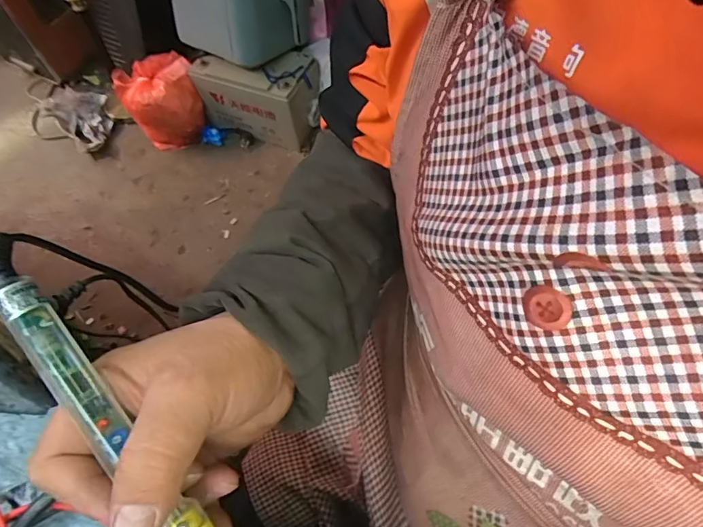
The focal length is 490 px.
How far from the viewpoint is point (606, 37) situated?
153 mm

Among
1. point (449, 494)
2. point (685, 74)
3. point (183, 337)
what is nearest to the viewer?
point (685, 74)

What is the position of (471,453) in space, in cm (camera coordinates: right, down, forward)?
(7.0, 11.1, 28.5)

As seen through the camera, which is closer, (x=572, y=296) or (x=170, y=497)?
(x=572, y=296)

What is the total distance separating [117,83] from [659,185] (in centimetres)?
167.9

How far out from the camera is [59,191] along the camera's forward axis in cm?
156.1

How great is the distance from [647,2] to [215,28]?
57.29 inches

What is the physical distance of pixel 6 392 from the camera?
298 mm

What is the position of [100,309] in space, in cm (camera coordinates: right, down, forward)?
(-68.9, 12.6, 134.2)

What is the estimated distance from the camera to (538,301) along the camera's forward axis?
170 millimetres

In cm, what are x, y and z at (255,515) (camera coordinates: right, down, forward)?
(-10.3, 27.1, 52.3)

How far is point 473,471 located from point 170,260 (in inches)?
50.19

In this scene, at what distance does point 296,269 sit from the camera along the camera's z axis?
11.14 inches

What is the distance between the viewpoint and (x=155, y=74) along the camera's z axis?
58.52 inches

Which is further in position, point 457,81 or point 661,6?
point 457,81

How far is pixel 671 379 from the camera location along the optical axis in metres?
0.152

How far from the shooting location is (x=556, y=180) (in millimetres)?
151

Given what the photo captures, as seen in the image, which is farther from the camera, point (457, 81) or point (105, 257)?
point (105, 257)

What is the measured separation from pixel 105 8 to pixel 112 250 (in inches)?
33.01

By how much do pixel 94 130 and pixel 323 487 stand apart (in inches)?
60.48

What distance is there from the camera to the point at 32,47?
68.57 inches

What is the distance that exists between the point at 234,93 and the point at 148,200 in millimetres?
416

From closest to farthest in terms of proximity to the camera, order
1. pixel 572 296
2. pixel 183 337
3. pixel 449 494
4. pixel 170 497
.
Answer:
pixel 572 296
pixel 170 497
pixel 183 337
pixel 449 494
